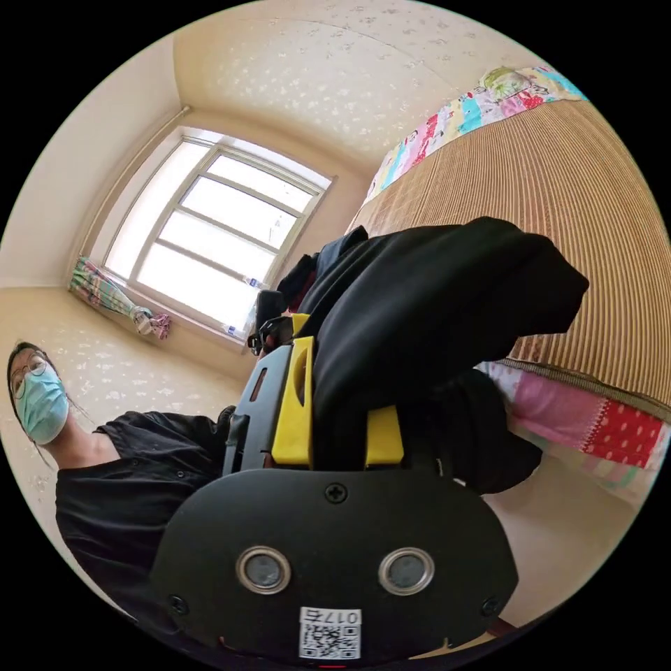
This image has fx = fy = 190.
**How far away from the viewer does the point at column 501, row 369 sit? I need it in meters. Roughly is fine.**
0.20 m.

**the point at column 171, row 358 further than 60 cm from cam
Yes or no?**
Yes.

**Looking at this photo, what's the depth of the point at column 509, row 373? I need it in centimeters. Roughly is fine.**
19 cm.

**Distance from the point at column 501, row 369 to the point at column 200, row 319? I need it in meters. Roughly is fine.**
2.11 m.

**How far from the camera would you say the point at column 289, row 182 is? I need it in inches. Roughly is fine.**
67 in.

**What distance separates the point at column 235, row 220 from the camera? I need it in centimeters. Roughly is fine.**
163 cm.

